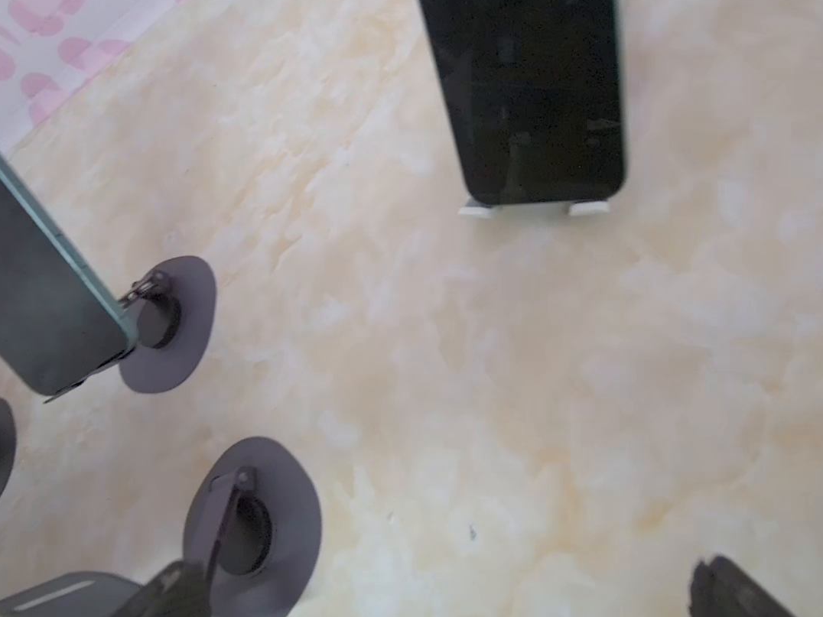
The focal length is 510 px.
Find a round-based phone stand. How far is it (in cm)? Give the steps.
Pixel: (170, 315)
Endpoints: (159, 392), (178, 257)
Size in the image = √((178 − 159)² + (392 − 257)²) = 136 px
Actual size ≈ 8.2 cm
Depth = focal length × actual size ÷ size in the image = 510 × 8.2 ÷ 136 = 30.8 cm
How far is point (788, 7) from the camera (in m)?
0.216
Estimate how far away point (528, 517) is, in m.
0.203
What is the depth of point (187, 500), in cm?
27.8
